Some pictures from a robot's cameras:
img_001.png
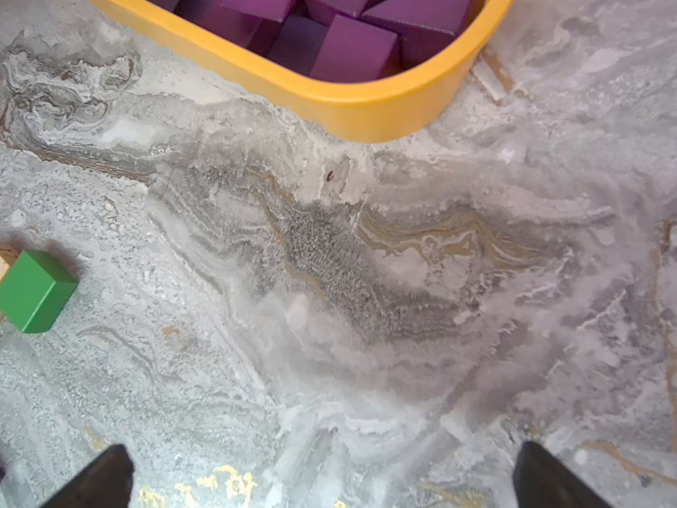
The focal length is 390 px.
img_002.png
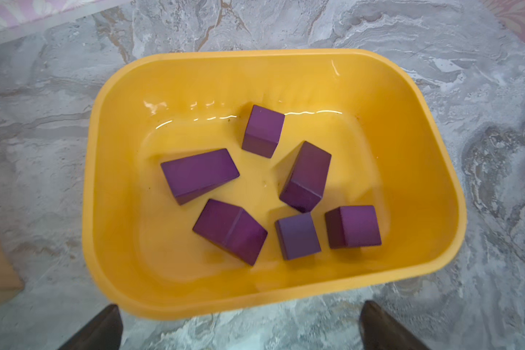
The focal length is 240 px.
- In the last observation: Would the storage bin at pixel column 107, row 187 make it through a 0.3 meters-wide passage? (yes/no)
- yes
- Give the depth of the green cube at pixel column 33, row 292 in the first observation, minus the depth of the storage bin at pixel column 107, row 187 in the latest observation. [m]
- 0.040 meters
